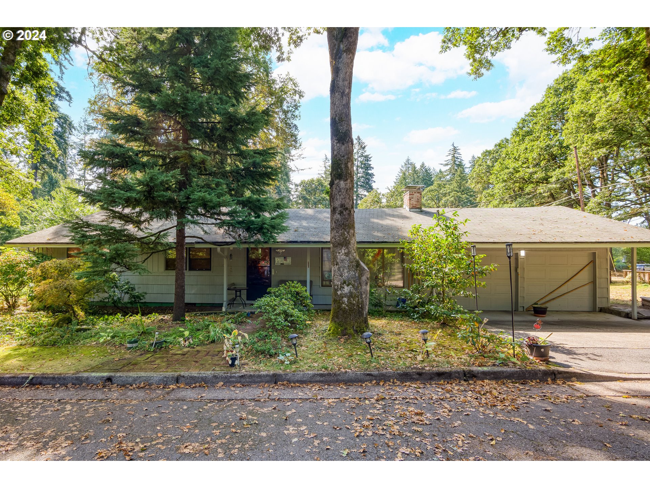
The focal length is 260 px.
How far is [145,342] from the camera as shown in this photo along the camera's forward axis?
18.9 feet

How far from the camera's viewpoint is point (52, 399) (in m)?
3.94

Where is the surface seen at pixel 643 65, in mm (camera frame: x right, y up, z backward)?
(5723, 3201, -4707)

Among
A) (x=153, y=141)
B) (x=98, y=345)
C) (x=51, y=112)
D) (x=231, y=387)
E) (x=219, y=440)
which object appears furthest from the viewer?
(x=51, y=112)

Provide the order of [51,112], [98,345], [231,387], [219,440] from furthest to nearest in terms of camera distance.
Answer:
[51,112] > [98,345] > [231,387] > [219,440]

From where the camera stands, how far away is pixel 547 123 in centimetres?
2144

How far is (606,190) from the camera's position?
722 inches

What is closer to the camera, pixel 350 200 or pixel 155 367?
pixel 155 367

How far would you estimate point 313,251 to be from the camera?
1016 cm

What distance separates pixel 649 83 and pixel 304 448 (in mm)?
9396

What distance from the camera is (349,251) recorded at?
6023mm

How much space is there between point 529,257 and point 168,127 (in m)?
12.9

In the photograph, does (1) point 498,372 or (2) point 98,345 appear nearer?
(1) point 498,372

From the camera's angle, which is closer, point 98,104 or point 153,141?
point 153,141

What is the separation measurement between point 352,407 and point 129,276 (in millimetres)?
10534

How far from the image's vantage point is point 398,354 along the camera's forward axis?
5105mm

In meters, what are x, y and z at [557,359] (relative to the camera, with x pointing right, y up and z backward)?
(4.58, -2.27, -5.15)

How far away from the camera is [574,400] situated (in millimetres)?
3793

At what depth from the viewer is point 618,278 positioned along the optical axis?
19953mm

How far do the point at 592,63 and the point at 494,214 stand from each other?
5.53 metres

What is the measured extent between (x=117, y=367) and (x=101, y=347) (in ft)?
4.87

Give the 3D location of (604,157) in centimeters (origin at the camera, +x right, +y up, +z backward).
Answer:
(2091, 647, -1958)

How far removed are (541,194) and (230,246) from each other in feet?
83.5
